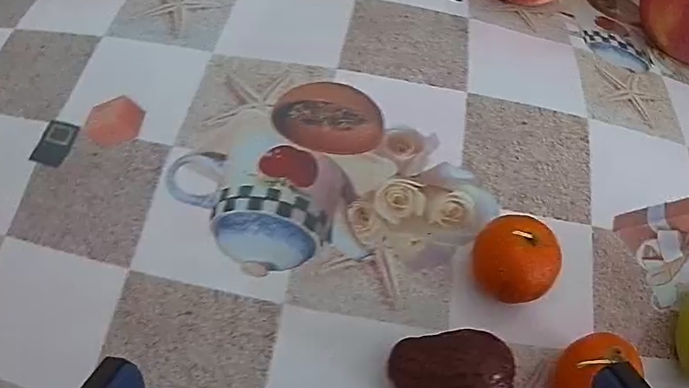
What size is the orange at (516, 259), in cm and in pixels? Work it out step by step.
Actual span ≈ 3.3 cm
Edges: (516, 214), (516, 302)
Span in the image = 302 − 214 = 88 px
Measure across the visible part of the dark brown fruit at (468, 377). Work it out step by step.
Actual span ≈ 4.2 cm
Edges: (388, 377), (513, 377)
Span in the image = 513 − 388 = 125 px
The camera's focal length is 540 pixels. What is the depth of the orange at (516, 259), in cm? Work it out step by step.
Distance from the camera = focal length × actual span ÷ span in the image = 540 × 3.3 ÷ 88 = 20.2 cm
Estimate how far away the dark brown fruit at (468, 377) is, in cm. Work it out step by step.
Distance from the camera = focal length × actual span ÷ span in the image = 540 × 4.2 ÷ 125 = 18.1 cm
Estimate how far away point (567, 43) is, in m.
0.29
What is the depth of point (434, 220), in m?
0.23
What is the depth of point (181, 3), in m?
0.27
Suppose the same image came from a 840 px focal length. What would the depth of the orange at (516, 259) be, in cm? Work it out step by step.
Distance from the camera = focal length × actual span ÷ span in the image = 840 × 3.3 ÷ 88 = 31.5 cm
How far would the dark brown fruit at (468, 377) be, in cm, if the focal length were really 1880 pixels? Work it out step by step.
Distance from the camera = focal length × actual span ÷ span in the image = 1880 × 4.2 ÷ 125 = 63.2 cm
